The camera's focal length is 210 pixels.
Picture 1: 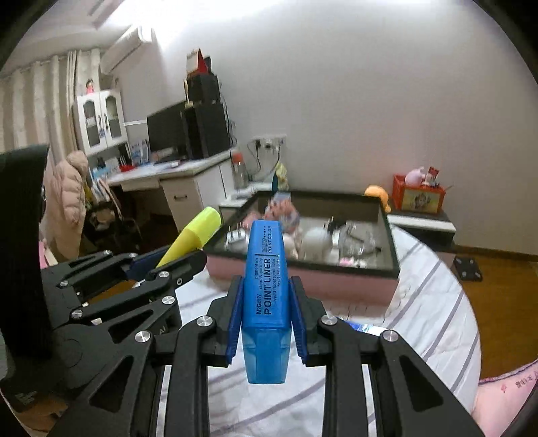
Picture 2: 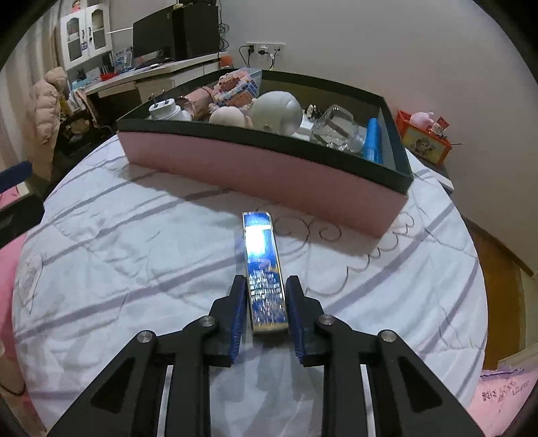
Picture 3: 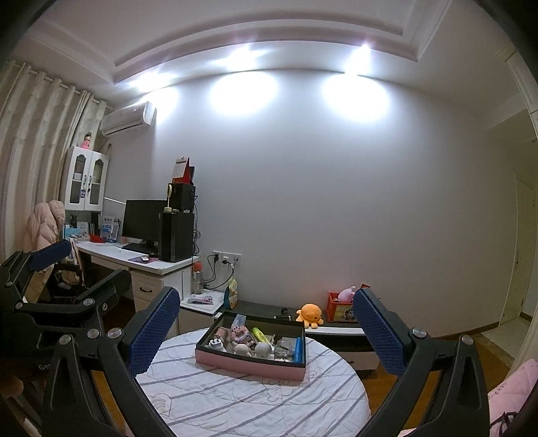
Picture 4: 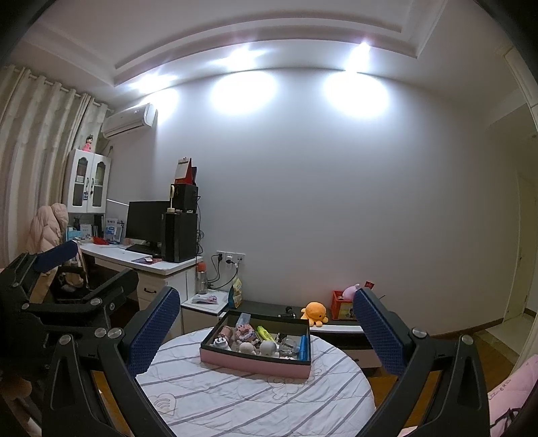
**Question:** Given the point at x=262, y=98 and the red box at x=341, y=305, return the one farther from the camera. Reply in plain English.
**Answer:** Between the point at x=262, y=98 and the red box at x=341, y=305, the more distant from the lens is the point at x=262, y=98.

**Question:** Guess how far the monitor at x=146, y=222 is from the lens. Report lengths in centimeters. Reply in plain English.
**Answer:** The monitor at x=146, y=222 appears at a camera distance of 163.3 cm.

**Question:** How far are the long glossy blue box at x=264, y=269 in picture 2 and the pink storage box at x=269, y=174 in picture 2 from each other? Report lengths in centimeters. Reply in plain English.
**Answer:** The real-world distance between the long glossy blue box at x=264, y=269 in picture 2 and the pink storage box at x=269, y=174 in picture 2 is approximately 7.4 cm.

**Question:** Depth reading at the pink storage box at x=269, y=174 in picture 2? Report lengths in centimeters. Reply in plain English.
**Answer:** The pink storage box at x=269, y=174 in picture 2 sits 15.1 cm from the camera.

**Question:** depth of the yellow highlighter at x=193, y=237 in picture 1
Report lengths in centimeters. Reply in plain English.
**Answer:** Along the camera's viewing axis, the yellow highlighter at x=193, y=237 in picture 1 is 15.3 cm out.

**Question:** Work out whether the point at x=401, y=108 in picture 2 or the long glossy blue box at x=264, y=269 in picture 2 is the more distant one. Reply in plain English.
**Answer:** Of the point at x=401, y=108 in picture 2 and the long glossy blue box at x=264, y=269 in picture 2, the more remote from the camera is the point at x=401, y=108 in picture 2.

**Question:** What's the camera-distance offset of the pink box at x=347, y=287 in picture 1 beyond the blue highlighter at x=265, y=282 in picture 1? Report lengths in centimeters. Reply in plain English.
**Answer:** The front-to-back separation from the blue highlighter at x=265, y=282 in picture 1 back to the pink box at x=347, y=287 in picture 1 is 13.2 cm.

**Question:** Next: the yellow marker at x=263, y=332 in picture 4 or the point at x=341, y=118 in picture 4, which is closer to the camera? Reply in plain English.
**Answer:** Measured from the camera, the closer of the yellow marker at x=263, y=332 in picture 4 and the point at x=341, y=118 in picture 4 is the yellow marker at x=263, y=332 in picture 4.

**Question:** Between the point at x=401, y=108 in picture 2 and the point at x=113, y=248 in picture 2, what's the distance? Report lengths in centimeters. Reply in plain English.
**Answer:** The point at x=401, y=108 in picture 2 and the point at x=113, y=248 in picture 2 are 137.5 cm apart.

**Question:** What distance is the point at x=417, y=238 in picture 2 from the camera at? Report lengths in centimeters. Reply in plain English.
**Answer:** The distance from the camera to the point at x=417, y=238 in picture 2 is 14.5 cm.

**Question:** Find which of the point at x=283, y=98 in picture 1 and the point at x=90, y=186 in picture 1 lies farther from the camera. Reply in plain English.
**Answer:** Of the pair the point at x=283, y=98 in picture 1 and the point at x=90, y=186 in picture 1, the one farther out is the point at x=90, y=186 in picture 1.

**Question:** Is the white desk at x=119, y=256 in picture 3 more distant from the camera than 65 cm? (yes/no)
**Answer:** Yes.

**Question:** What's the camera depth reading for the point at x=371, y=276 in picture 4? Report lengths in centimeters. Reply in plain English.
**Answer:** Measured from the camera, the point at x=371, y=276 in picture 4 is 148.3 cm away.

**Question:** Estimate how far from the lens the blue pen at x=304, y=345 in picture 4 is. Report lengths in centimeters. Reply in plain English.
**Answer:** Measured from the camera, the blue pen at x=304, y=345 in picture 4 is 51.5 cm away.

